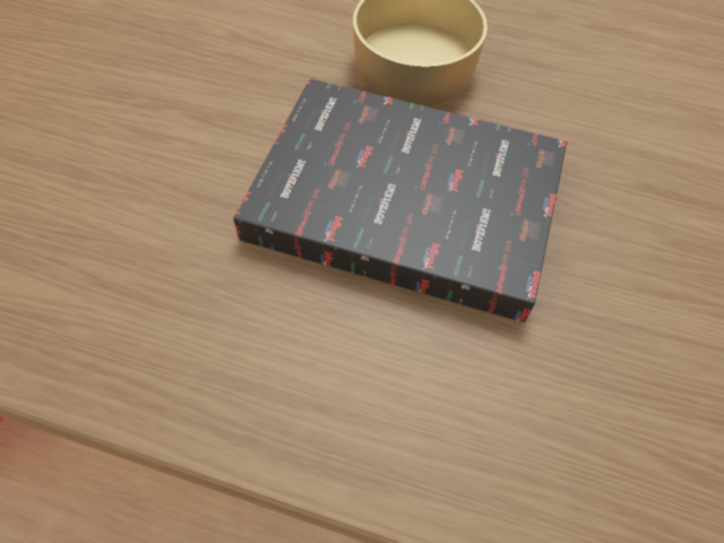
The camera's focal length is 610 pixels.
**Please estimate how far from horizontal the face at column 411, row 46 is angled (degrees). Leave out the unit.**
0

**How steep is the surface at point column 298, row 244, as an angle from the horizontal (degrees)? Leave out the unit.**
90

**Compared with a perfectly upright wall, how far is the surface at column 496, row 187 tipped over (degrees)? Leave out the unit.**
90

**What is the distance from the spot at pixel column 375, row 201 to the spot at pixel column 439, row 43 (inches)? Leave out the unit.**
8.0

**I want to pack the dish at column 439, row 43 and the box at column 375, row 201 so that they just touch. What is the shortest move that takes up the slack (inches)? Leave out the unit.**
0.8

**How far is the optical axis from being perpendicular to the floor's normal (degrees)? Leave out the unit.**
58

